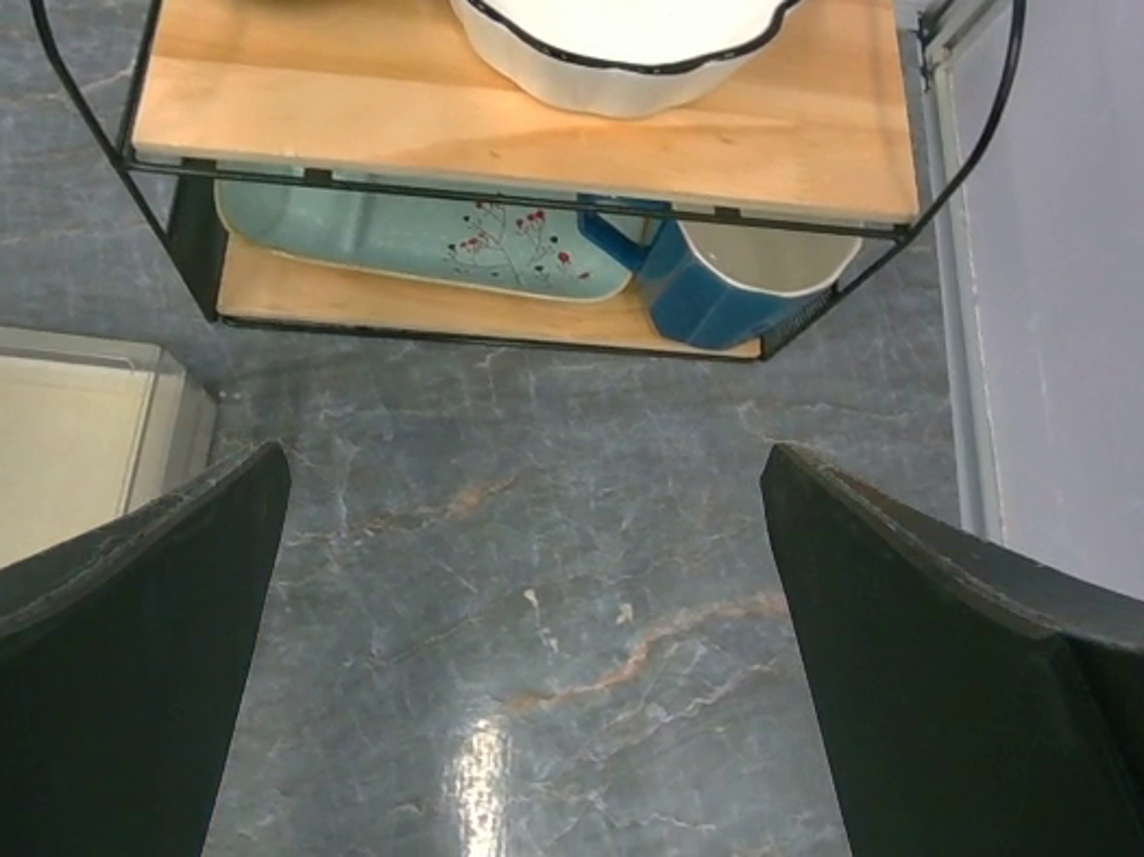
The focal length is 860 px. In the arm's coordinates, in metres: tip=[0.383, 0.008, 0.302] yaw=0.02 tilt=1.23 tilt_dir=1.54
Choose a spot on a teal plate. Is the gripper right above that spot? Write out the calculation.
Teal plate: at (482, 243)
Spot straight below the gripper: (456, 590)
Error right in the image ≈ 0.007 m
Error up in the image ≈ 0.173 m
Image right, in the arm's axes = (cos(yaw), sin(yaw)) = (cos(0.02), sin(0.02)) = (1.000, 0.020)
Image up, in the arm's axes = (-sin(yaw), cos(yaw)) = (-0.020, 1.000)
Move = error right · image right + error up · image up = 0.007 · (1.000, 0.020) + 0.173 · (-0.020, 1.000) = (0.004, 0.173) m
Target = tip + move = (0.383, 0.008) + (0.004, 0.173) = (0.387, 0.181) m
Distance to move = √(0.004² + 0.173²) = 0.173 m
Lined up (within 0.02 m)? 0.173 ≥ 0.02, so no
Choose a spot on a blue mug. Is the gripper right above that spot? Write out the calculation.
Blue mug: at (720, 284)
Spot straight below the gripper: (456, 590)
Error right in the image ≈ 0.099 m
Error up in the image ≈ 0.111 m
Image right, in the arm's axes = (cos(yaw), sin(yaw)) = (cos(0.02), sin(0.02)) = (1.000, 0.020)
Image up, in the arm's axes = (-sin(yaw), cos(yaw)) = (-0.020, 1.000)
Move = error right · image right + error up · image up = 0.099 · (1.000, 0.020) + 0.111 · (-0.020, 1.000) = (0.097, 0.113) m
Target = tip + move = (0.383, 0.008) + (0.097, 0.113) = (0.480, 0.121) m
Distance to move = √(0.097² + 0.113²) = 0.149 m
Lined up (within 0.02 m)? 0.149 ≥ 0.02, so no
